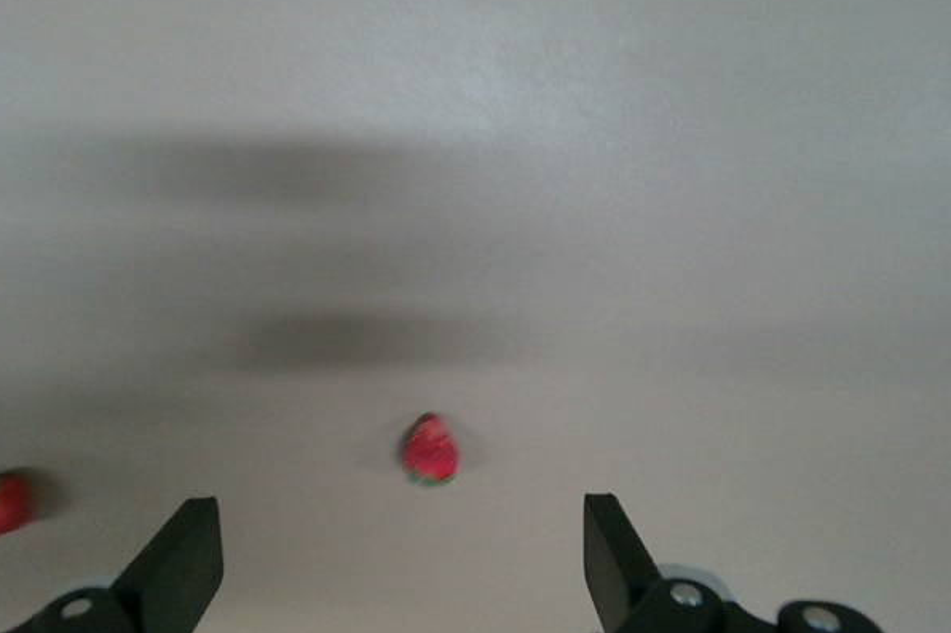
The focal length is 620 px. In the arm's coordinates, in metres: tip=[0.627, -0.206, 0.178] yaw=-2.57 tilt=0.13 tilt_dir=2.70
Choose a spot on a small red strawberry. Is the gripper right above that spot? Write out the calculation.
Small red strawberry: pixel (428, 456)
Going straight down, the gripper lands at: (398, 316)
Gap right in the image ≈ 0.014 m
Gap up in the image ≈ -0.077 m
Image right, in the arm's axes = (cos(yaw), sin(yaw)) = (cos(-2.57), sin(-2.57)) = (-0.841, -0.541)
Image up, in the arm's axes = (-sin(yaw), cos(yaw)) = (0.541, -0.841)
Move = gap right * image right + gap up * image up = 0.014 * (-0.841, -0.541) + (-0.077) * (0.541, -0.841) = (-0.053, 0.057) m
New position = tip + move = (0.627, -0.206) + (-0.053, 0.057) = (0.574, -0.149) m
Distance to move = sqrt((-0.053)^2 + 0.057^2) = 0.078 m
Lined up (within 0.02 m)? 0.078 >= 0.02, so no
